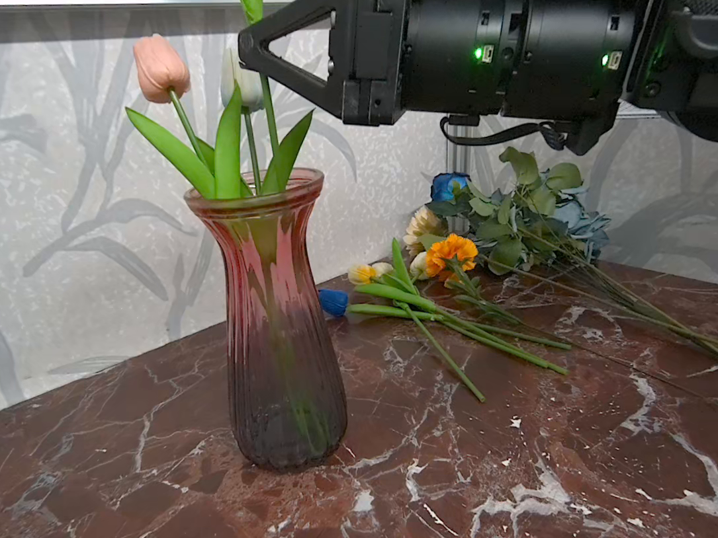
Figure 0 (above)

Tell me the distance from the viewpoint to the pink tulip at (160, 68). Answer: about 11.8 in
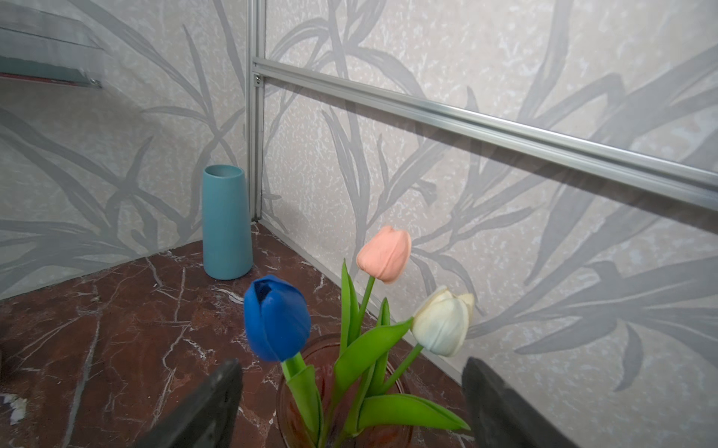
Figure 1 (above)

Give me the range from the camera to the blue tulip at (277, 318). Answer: about 4.9 in
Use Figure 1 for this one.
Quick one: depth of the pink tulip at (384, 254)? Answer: about 7.5 in
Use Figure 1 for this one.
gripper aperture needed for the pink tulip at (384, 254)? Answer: about 1.3 in
